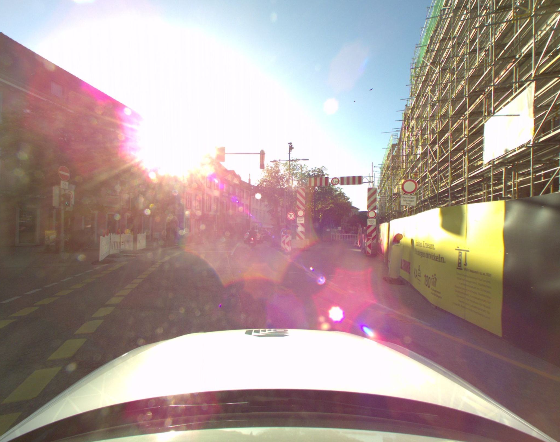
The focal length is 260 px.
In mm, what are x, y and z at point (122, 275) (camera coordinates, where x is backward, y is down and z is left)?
(-7783, 1665, 4894)

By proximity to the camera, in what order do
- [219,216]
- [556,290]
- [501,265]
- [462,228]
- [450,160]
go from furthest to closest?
[219,216] → [450,160] → [462,228] → [501,265] → [556,290]

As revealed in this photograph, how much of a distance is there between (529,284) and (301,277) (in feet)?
17.4

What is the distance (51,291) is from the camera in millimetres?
5799

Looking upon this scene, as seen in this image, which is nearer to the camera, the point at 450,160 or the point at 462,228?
the point at 462,228

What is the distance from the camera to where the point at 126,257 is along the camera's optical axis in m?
11.9

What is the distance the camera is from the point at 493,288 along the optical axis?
13.6 ft

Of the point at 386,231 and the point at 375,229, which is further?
the point at 375,229

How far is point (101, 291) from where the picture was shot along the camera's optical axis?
227 inches

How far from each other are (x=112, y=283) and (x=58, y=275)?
2501 mm

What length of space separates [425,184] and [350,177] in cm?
989

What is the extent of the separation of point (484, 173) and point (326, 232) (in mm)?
26454

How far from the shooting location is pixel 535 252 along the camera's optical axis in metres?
3.51

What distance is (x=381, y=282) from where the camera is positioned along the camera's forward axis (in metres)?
7.79

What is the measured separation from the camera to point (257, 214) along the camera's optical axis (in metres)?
64.9

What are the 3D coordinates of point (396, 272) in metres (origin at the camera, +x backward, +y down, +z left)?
(-8.45, 1.59, -3.57)

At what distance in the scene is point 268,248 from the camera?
20379mm

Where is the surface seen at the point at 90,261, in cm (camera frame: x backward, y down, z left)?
(-1064, 171, 809)

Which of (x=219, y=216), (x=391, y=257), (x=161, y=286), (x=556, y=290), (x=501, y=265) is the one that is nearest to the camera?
(x=556, y=290)

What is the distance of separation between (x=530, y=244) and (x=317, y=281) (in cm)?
469

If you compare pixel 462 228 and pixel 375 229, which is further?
pixel 375 229

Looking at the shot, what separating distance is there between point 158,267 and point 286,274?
15.7 feet

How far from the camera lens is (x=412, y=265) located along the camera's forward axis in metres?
7.69
